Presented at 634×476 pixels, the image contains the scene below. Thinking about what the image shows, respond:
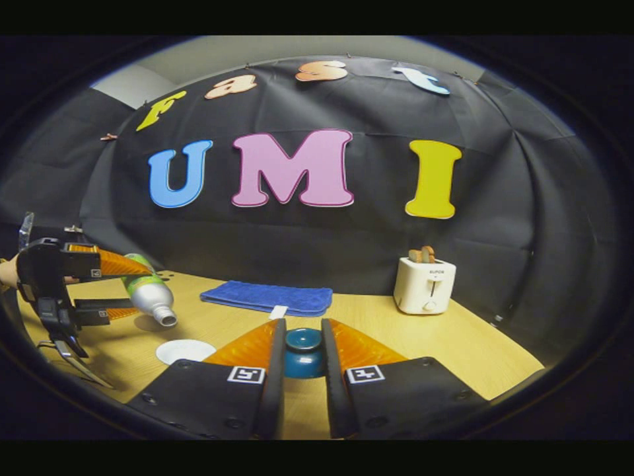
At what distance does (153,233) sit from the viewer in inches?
24.07

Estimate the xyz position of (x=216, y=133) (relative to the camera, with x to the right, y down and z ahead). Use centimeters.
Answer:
(-31.7, -40.4, 49.8)

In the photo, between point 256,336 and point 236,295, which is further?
point 236,295

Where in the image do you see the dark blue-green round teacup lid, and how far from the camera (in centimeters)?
(304, 353), 10.3 centimeters

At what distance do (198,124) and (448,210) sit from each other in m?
0.87

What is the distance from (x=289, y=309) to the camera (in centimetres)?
41.9

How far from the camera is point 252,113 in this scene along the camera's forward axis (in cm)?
47.6

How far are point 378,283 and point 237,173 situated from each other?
54.7 cm

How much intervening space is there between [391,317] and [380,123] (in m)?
0.57

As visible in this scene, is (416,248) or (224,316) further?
(416,248)

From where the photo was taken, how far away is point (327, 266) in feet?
1.82

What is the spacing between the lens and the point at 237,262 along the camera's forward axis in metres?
0.59

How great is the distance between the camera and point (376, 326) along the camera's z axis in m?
0.35

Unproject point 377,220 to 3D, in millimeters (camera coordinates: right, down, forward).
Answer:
(158, -54, 507)

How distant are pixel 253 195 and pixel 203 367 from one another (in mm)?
540

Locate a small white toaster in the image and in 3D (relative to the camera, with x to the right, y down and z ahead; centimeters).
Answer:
(424, 286), at (23.7, 11.3, 37.6)

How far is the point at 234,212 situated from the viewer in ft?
1.83

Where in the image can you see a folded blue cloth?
(268, 296)

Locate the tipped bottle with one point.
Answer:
[148,295]

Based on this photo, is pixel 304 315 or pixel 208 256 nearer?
pixel 304 315

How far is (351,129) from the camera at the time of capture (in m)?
0.46
